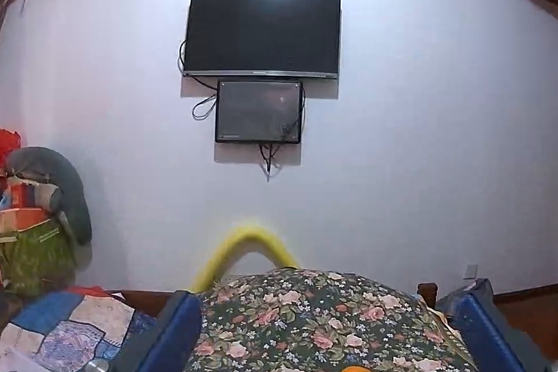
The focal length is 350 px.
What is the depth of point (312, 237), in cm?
177.0
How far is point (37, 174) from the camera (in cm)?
127.4
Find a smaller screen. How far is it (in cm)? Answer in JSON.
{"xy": [259, 111], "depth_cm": 154.2}
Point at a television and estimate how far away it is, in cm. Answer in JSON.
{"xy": [263, 34], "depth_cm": 148.6}
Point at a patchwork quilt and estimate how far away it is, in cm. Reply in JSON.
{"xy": [67, 334], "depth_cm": 76.8}
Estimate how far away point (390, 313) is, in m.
0.842
